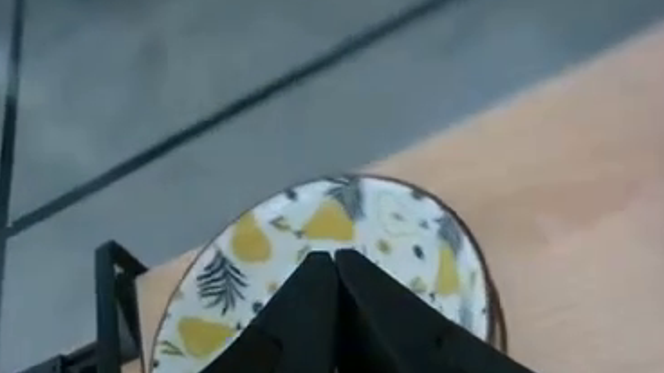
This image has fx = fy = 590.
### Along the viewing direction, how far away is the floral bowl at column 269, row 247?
That's 0.8 ft.

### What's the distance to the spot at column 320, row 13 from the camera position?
Estimated at 6.6 ft.

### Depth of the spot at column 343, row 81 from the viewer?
It's roughly 5.8 ft from the lens.

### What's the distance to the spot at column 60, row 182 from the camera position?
It's about 6.2 ft away.

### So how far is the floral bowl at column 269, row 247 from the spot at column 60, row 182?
I'd say 6.2 ft.

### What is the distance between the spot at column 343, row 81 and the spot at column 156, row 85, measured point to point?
About 2.4 ft.

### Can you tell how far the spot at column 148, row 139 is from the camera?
The camera is 6.2 ft from the spot at column 148, row 139.

